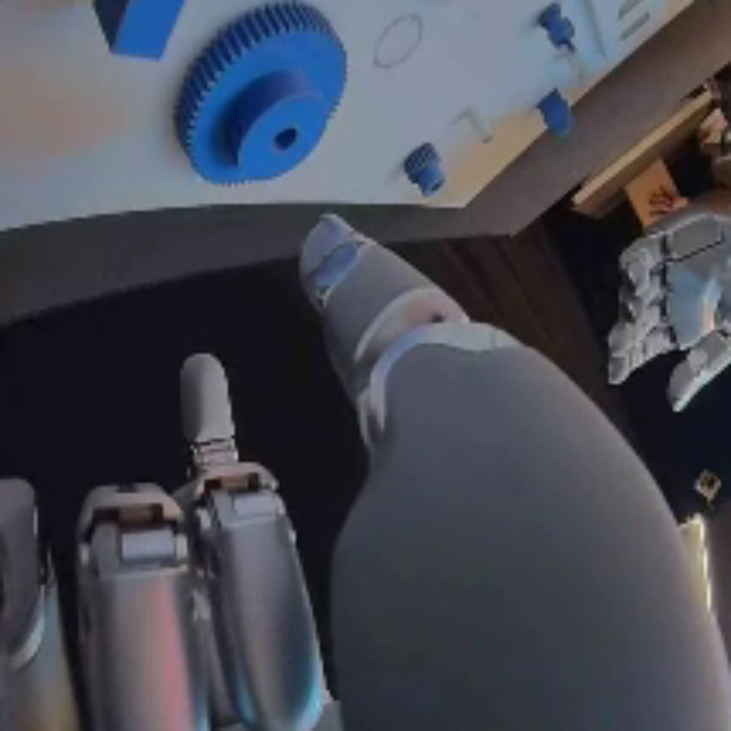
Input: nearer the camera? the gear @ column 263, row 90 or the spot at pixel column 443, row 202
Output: The gear @ column 263, row 90
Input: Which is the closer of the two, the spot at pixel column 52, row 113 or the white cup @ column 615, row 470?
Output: Can't see any white cup
